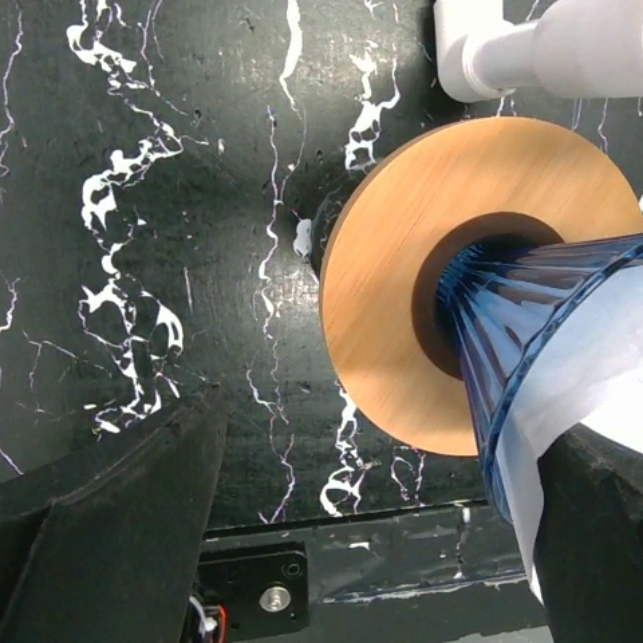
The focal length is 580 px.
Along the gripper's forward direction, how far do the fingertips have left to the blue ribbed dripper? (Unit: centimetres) 1.8 centimetres.
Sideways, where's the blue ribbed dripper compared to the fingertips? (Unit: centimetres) Right: 3.7 centimetres.
